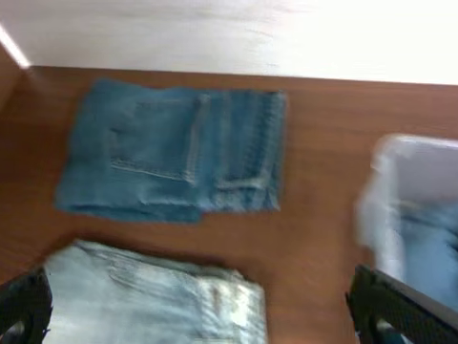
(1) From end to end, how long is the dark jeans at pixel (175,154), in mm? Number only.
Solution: 331
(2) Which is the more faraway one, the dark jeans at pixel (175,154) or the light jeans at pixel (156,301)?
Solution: dark jeans
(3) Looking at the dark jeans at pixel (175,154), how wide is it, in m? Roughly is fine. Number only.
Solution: 0.22
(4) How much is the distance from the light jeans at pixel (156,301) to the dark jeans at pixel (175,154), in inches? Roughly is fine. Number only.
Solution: 8
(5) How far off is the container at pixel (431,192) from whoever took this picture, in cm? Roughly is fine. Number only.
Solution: 39
